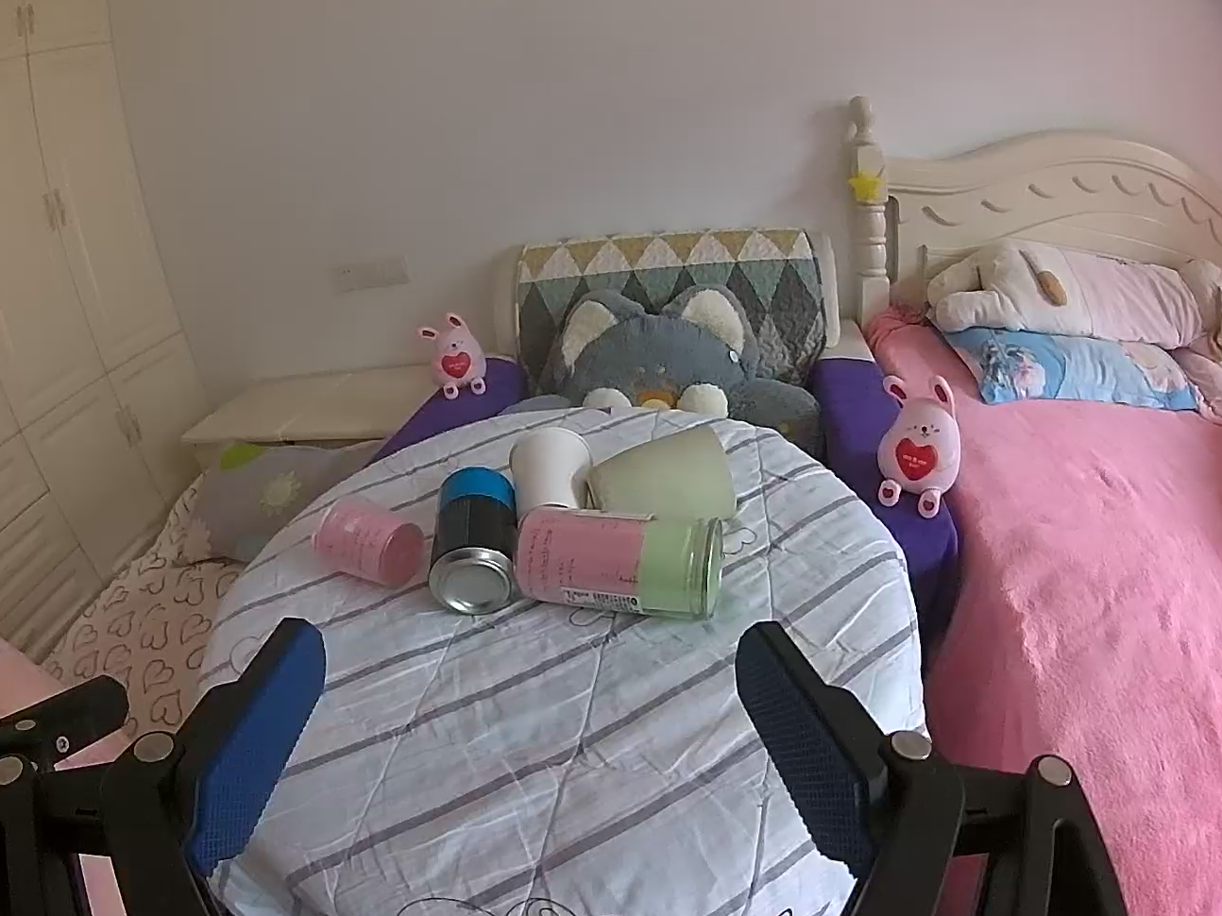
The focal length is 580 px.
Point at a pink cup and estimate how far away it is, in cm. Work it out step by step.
Position in the image: (361, 539)
Opposite edges: (358, 575), (381, 507)
Size in pixels = √((381 − 358)² + (575 − 507)²) = 72 px
Actual size ≈ 5.7 cm
Distance from the camera = focal length × actual size / size in pixels = 580 × 5.7 / 72 = 45.9 cm
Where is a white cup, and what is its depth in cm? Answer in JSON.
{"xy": [550, 462], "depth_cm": 46.8}
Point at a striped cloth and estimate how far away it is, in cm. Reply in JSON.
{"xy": [514, 807], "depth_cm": 27.3}
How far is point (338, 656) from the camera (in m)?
0.394
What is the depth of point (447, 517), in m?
0.433
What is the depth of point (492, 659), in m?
0.374
